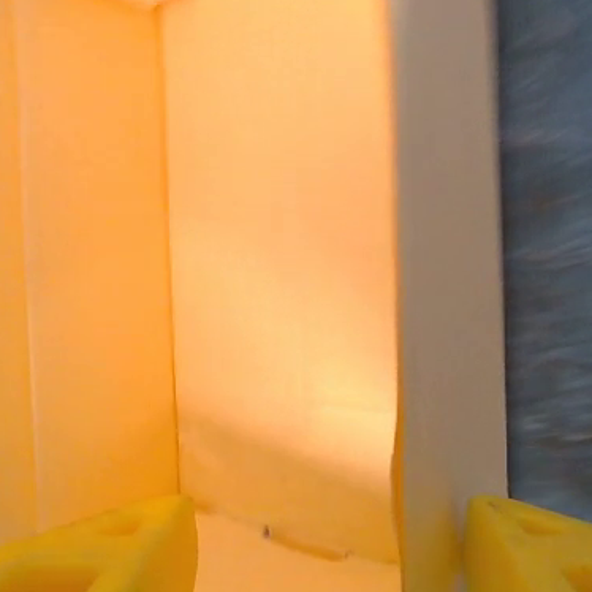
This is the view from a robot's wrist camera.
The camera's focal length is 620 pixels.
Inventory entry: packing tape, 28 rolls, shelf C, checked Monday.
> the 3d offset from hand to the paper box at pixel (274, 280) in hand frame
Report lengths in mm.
Left by 13 millimetres, up by 10 millimetres, forward by 65 millimetres.
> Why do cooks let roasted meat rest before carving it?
Resting helps the meat hold on to its juices when it is cut.
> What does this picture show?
It shows a close view into what looks like an open cardboard box lit in warm orange, with two gripper fingers at the bottom and a blurry grey surface on the right.
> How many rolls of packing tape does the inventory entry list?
28 rolls
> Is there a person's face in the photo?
No, there isn't.
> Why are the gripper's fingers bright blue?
The gripper's fingers are yellow, not blue.
